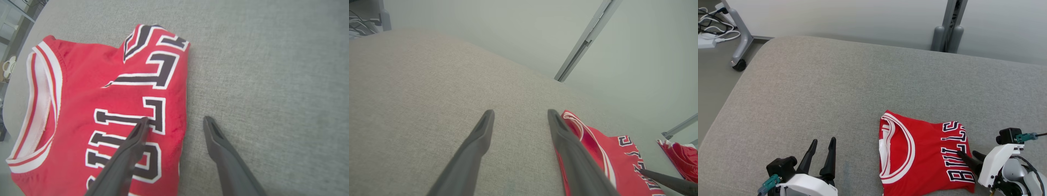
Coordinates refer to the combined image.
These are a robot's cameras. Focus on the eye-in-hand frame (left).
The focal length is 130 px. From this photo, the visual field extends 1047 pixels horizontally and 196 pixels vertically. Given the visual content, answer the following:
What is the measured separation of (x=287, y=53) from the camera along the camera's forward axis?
87 millimetres

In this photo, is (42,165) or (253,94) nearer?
(253,94)

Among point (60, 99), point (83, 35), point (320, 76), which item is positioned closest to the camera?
point (320, 76)

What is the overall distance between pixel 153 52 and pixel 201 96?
49mm

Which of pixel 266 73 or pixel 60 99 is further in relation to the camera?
pixel 60 99

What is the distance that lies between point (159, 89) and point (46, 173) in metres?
0.16

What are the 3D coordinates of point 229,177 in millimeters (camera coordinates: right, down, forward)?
(26, 32, 62)

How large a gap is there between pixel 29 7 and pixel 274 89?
2.42 meters

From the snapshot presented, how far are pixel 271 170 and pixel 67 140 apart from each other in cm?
17.0

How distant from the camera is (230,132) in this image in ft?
0.30

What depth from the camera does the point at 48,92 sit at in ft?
0.56

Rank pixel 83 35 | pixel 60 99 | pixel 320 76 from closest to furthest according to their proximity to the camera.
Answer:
pixel 320 76 < pixel 60 99 < pixel 83 35

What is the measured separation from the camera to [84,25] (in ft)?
0.69

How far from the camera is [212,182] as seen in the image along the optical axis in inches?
3.60

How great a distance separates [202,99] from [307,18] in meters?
0.09

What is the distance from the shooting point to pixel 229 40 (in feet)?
0.34

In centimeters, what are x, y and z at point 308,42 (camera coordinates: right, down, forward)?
(8.9, -4.3, 8.3)

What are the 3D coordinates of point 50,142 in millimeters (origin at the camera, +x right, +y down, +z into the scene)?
(-142, 39, 150)

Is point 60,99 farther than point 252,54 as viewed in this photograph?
Yes

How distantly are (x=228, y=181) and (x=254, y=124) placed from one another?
4.3 centimetres

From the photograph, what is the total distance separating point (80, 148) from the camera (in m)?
0.12

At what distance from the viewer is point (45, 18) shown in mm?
346

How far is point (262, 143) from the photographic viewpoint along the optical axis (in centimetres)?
8.3
